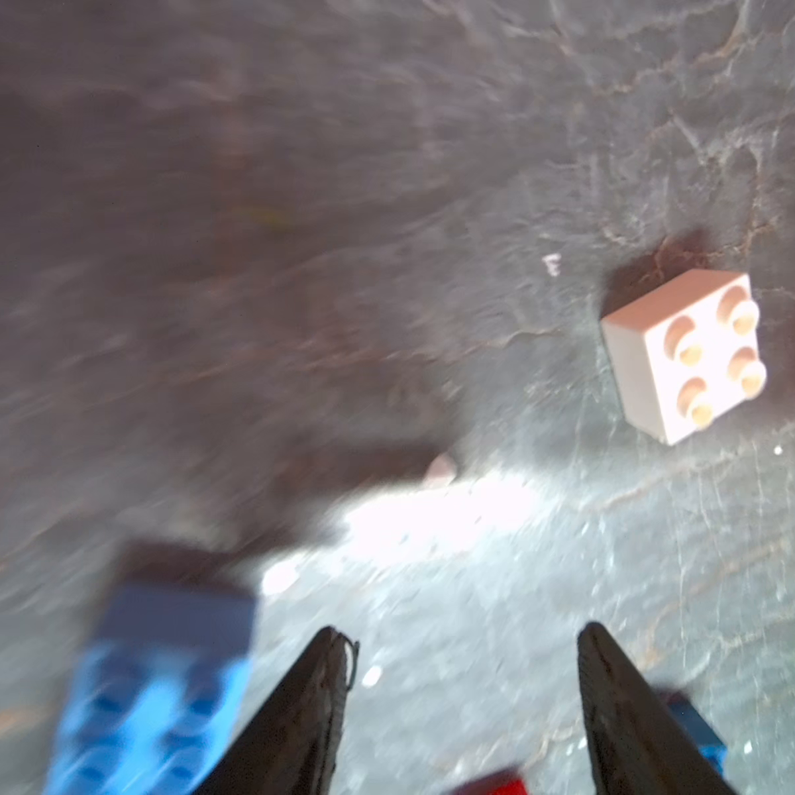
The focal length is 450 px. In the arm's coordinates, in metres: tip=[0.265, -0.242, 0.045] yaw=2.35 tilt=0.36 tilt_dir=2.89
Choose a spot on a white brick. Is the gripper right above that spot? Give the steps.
White brick: pixel (686, 354)
Spot straight below the gripper: (423, 551)
Offset right in the picture: about 0.063 m
Offset up in the picture: about 0.053 m
Picture right, in the arm's axes = (cos(yaw), sin(yaw)) = (cos(2.35), sin(2.35)) = (-0.703, 0.711)
Picture up, in the arm's axes = (-sin(yaw), cos(yaw)) = (-0.711, -0.703)
Move = offset right * picture right + offset up * picture up = 0.063 * (-0.703, 0.711) + 0.053 * (-0.711, -0.703) = (-0.082, 0.008) m
Goal = tip + move = (0.265, -0.242) + (-0.082, 0.008) = (0.183, -0.234) m
Length of the move = sqrt((-0.082)^2 + 0.008^2) = 0.082 m
Lined up (within 0.02 m)? 0.082 >= 0.02, so no
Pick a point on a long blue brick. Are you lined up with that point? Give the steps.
Long blue brick: pixel (153, 682)
Spot straight below the gripper: (423, 551)
Offset right in the picture: about -0.062 m
Offset up in the picture: about -0.003 m
Picture right, in the arm's axes = (cos(yaw), sin(yaw)) = (cos(2.35), sin(2.35)) = (-0.703, 0.711)
Picture up, in the arm's axes = (-sin(yaw), cos(yaw)) = (-0.711, -0.703)
Move = offset right * picture right + offset up * picture up = -0.062 * (-0.703, 0.711) + (-0.003) * (-0.711, -0.703) = (0.046, -0.042) m
Goal = tip + move = (0.265, -0.242) + (0.046, -0.042) = (0.311, -0.284) m
Length of the move = sqrt(0.046^2 + (-0.042)^2) = 0.062 m
Lined up (within 0.02 m)? 0.062 >= 0.02, so no
